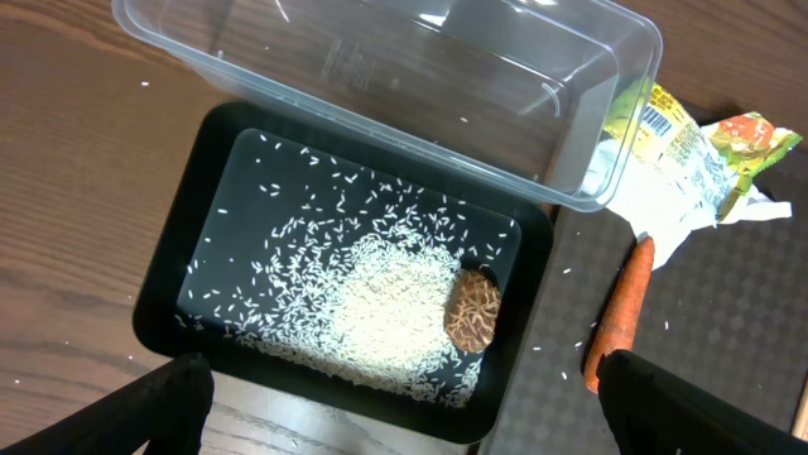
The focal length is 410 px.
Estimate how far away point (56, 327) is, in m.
0.311
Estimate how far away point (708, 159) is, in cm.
33.4
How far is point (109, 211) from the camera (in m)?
0.317
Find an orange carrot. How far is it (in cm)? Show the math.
Position in the image: (621, 316)
Edge pixels: (593, 391), (653, 242)
Size in the image = √((653 − 593)² + (391 − 242)²) = 161 px
True size ≈ 13.5 cm
Depth = focal length × true size / size in the image = 410 × 13.5 / 161 = 34.4 cm
